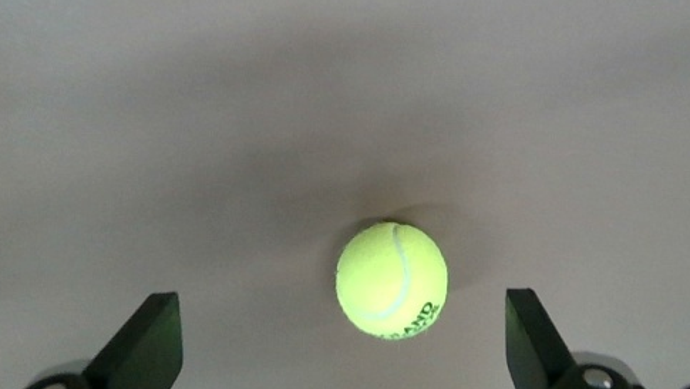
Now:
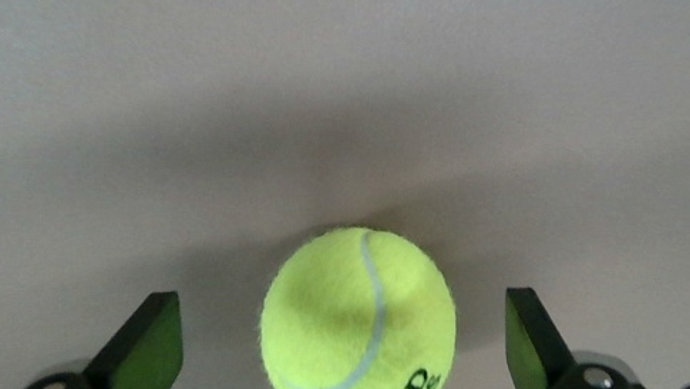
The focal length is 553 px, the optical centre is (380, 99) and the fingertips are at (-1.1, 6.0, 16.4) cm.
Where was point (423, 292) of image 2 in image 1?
[432, 277]
